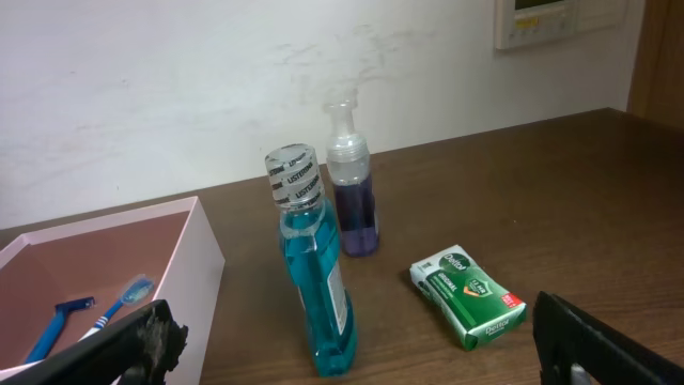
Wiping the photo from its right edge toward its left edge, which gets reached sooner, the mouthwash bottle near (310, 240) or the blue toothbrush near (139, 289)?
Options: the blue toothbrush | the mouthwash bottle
the mouthwash bottle
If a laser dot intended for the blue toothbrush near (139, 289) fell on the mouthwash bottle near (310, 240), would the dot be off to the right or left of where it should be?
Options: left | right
right
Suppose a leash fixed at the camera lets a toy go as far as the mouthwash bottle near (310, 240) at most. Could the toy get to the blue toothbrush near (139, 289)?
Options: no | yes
no
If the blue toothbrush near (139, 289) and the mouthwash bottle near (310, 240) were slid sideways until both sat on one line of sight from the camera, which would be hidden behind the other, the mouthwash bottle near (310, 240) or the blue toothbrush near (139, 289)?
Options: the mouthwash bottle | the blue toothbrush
the blue toothbrush
